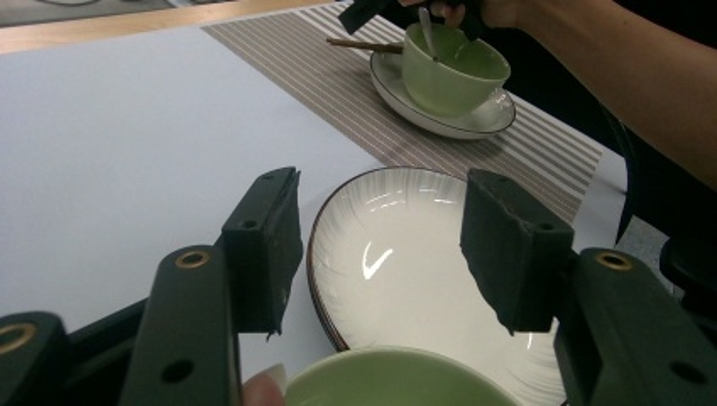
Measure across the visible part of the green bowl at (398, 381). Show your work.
Real size ≈ 6.6 cm
Opposite edges: (296, 376), (482, 376)
Size in the image = 482 - 296 = 186 px
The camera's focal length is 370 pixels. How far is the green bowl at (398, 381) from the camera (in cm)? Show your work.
Distance from the camera = focal length · real size / size in the image = 370 · 6.6 / 186 = 13.1 cm
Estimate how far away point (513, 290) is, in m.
0.082
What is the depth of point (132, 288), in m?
0.207
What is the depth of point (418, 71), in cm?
37.9
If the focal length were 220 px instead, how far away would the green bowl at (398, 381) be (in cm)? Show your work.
Distance from the camera = focal length · real size / size in the image = 220 · 6.6 / 186 = 7.8 cm
